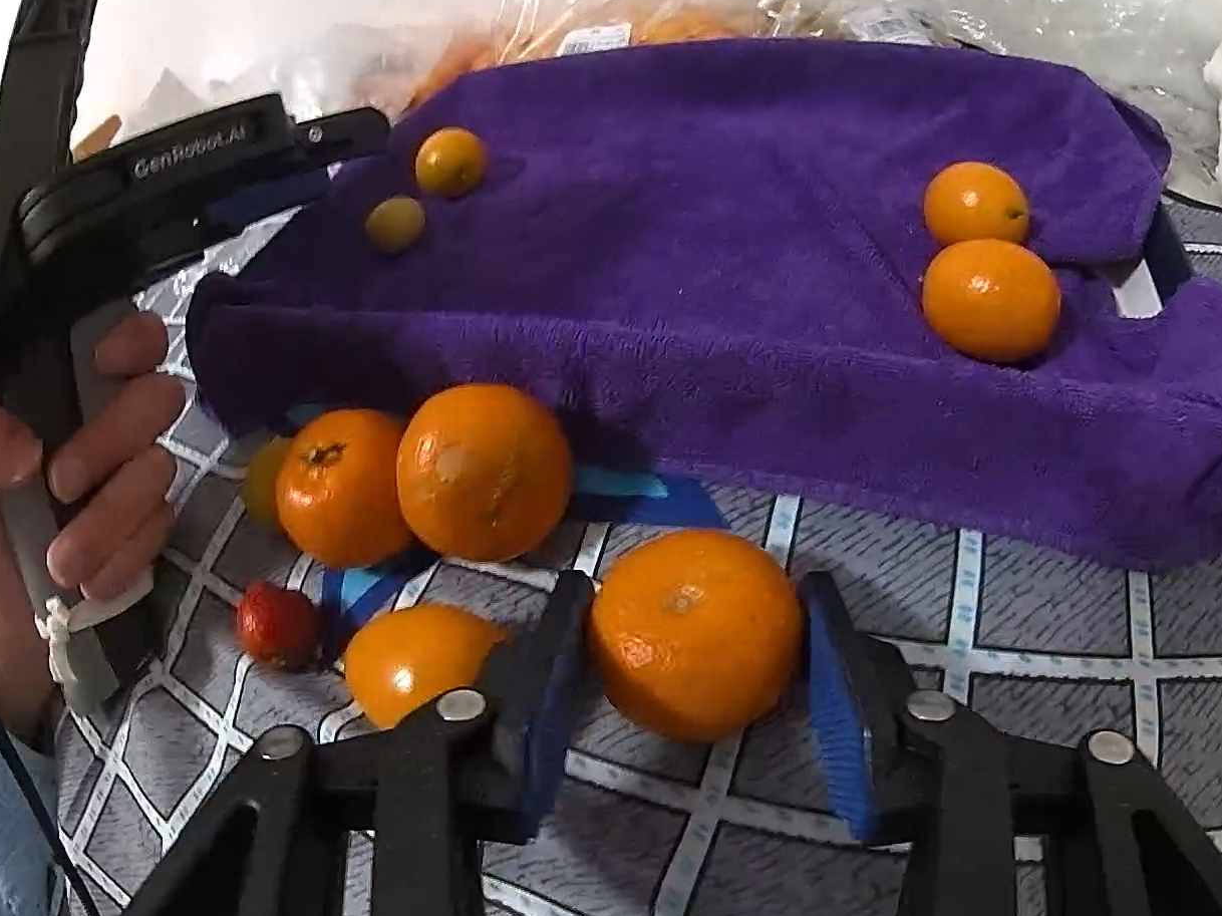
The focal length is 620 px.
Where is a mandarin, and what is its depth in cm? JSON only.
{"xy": [693, 635], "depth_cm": 9.6}
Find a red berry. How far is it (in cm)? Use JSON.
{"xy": [278, 627], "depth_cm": 12.2}
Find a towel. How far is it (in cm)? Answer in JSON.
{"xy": [734, 271], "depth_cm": 18.9}
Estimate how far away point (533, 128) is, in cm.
28.0
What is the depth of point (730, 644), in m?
0.096
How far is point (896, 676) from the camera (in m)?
0.083
